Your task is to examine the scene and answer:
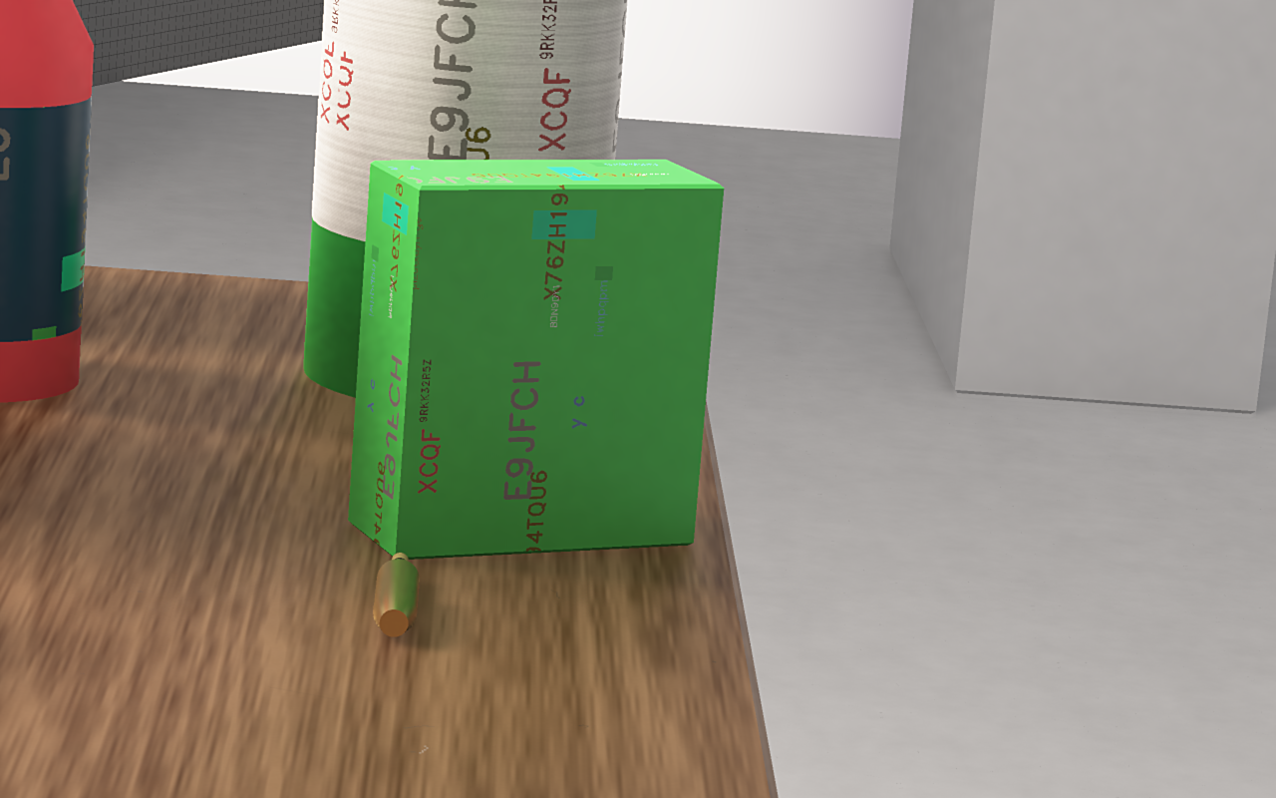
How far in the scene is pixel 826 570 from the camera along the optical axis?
10.114 feet

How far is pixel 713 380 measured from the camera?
12.198ft

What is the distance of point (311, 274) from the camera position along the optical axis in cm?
93.6

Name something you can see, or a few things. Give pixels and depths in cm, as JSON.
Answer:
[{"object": "plug", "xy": [396, 596], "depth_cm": 73.2}]

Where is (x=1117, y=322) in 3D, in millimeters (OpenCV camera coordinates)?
(486, -77, 3733)

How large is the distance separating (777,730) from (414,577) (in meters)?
1.933

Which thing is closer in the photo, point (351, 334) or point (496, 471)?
point (496, 471)

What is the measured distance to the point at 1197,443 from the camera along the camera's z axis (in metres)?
3.621

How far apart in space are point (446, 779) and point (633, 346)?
6.48 inches

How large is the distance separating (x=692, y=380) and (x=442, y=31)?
0.448 ft

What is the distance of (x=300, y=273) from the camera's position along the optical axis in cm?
405.7

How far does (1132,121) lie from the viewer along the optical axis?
368.3cm

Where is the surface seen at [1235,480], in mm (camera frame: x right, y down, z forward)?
(566, 77, 3490)

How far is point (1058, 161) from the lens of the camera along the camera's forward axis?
3691mm

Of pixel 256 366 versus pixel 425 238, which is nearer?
pixel 425 238

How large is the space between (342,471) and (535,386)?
82mm

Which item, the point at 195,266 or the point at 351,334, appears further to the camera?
the point at 195,266

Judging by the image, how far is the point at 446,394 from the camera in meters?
0.780
